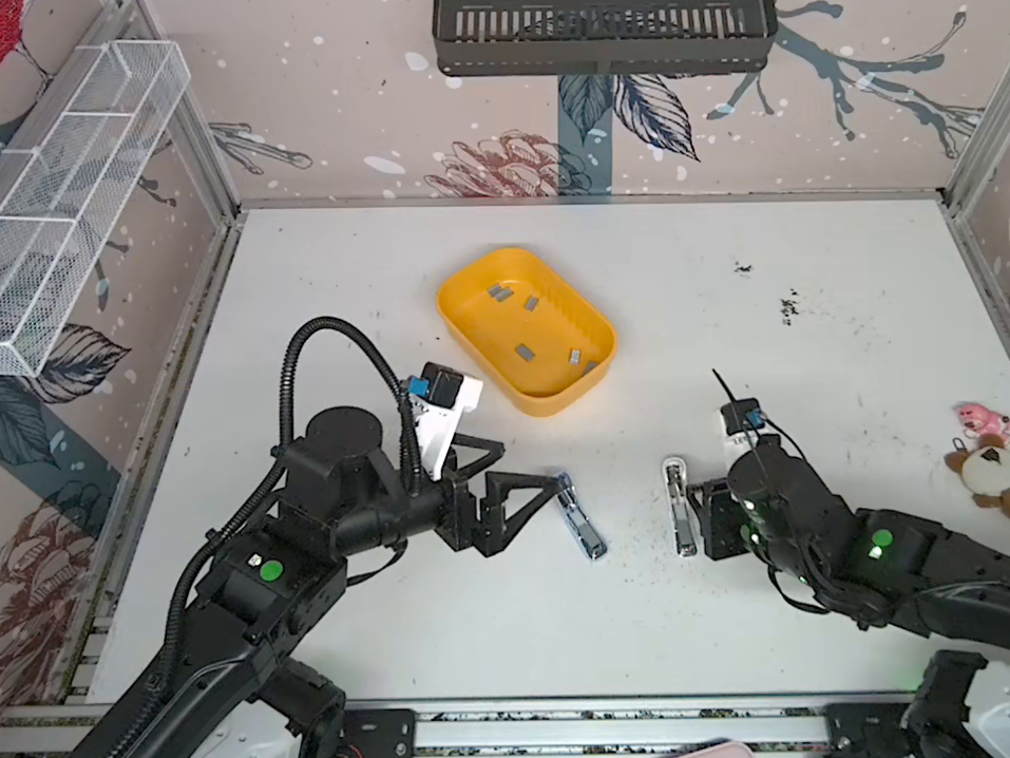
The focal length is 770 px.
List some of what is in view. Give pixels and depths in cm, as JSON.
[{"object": "black hanging wire basket", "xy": [555, 20], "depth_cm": 107.4}, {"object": "brown plush toy keychain", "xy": [980, 456], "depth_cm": 91.9}]
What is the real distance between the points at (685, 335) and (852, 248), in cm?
31.0
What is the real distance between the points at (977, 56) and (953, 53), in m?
0.037
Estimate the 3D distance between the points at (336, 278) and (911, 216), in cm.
89.6
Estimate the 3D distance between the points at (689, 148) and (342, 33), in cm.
54.9
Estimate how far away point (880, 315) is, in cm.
108.7
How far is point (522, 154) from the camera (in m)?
1.222
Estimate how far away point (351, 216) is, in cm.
124.7
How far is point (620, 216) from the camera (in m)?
1.259
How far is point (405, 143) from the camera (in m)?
1.208
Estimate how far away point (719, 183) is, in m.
1.257
